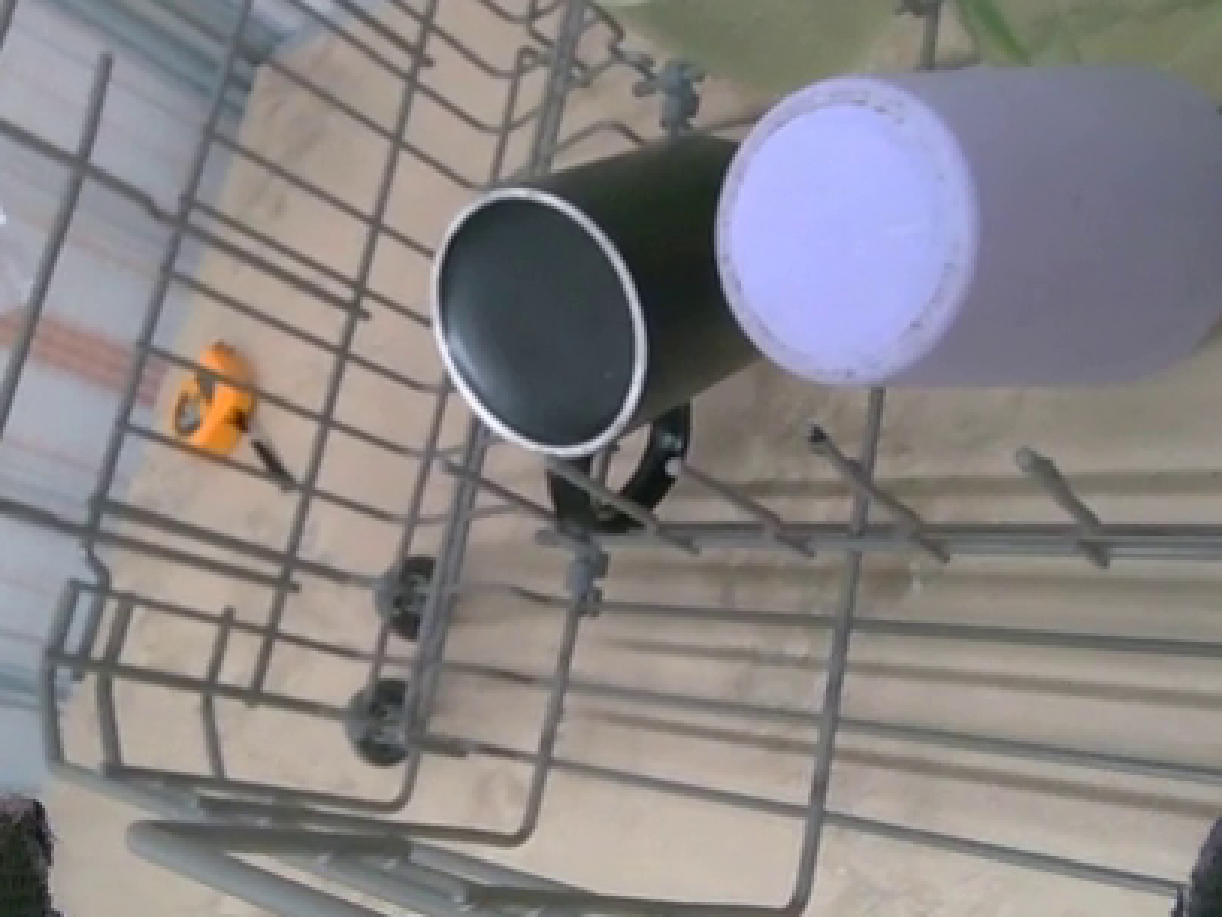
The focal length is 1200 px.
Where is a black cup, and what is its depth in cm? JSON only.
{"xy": [582, 313], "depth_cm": 33.7}
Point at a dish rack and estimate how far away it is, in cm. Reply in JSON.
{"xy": [918, 697], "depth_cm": 35.7}
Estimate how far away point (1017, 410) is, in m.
0.36
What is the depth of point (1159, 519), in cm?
32.7
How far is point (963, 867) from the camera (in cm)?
33.2
